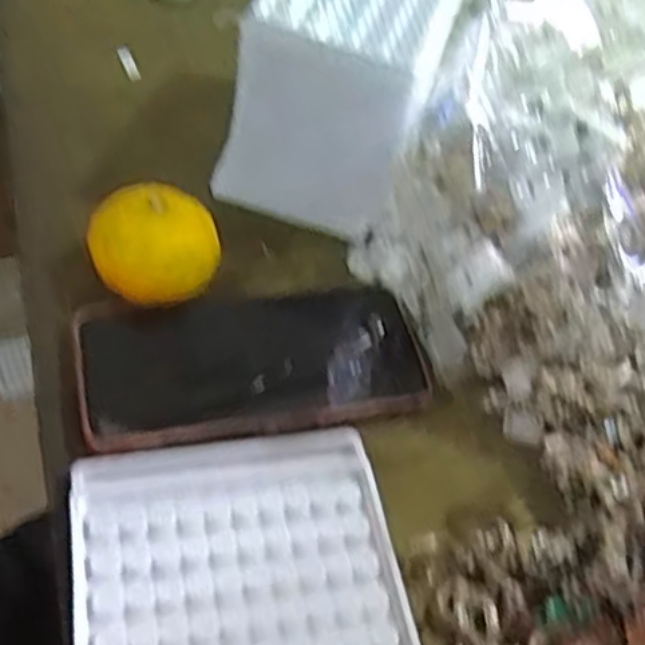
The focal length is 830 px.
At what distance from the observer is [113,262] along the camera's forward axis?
0.404 m

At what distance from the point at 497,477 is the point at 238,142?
0.733 feet

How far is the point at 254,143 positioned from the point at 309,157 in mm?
33

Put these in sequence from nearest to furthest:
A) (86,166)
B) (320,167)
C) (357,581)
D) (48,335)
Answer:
(357,581) < (48,335) < (320,167) < (86,166)

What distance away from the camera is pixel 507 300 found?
379mm

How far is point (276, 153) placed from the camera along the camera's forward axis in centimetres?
44.7

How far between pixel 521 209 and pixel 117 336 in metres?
0.386

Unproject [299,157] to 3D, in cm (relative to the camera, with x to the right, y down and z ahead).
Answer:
(-1.2, -8.8, 44.2)

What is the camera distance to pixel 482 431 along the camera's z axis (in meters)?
0.416

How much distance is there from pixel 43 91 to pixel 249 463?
0.271 meters

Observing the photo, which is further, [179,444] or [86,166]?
[86,166]

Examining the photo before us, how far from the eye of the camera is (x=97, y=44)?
581 millimetres

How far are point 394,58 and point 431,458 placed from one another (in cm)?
19.5

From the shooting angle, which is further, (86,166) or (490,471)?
(86,166)

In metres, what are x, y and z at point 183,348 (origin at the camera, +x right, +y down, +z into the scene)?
(-0.113, 0.021, 0.683)

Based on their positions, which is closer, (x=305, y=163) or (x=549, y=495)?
(x=549, y=495)

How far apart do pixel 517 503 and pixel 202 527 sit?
154 mm

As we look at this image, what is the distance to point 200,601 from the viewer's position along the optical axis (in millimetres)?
335

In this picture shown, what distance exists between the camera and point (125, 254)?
40.4 cm

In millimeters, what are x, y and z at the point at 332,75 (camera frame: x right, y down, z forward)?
(5, -117, 393)

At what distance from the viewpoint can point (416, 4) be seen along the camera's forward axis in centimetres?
44.0

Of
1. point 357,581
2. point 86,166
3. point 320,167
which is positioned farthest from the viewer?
point 86,166

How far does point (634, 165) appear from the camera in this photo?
15.80 inches
